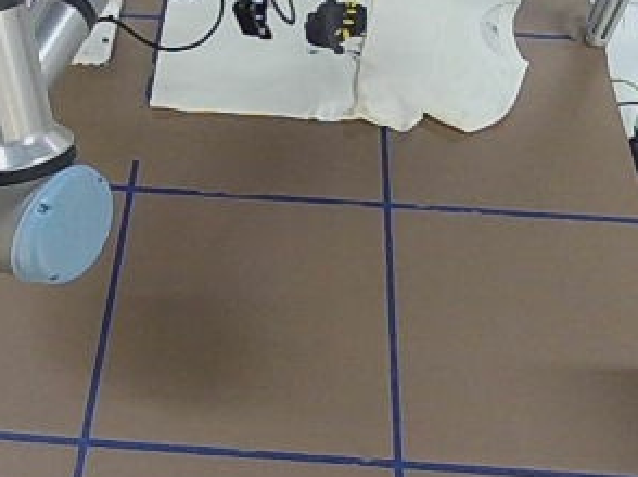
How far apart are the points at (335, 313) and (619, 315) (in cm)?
39.9
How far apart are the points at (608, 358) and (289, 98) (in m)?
0.634
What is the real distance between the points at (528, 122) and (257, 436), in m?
0.708
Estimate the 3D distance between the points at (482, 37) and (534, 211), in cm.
38.1
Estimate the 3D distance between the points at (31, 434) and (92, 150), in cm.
47.1
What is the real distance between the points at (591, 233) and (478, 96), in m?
0.305
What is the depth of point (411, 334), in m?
1.110
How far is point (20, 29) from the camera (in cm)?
69.5
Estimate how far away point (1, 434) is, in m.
1.025
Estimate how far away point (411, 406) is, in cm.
104.7
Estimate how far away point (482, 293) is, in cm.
114.7
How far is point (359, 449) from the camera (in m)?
1.016
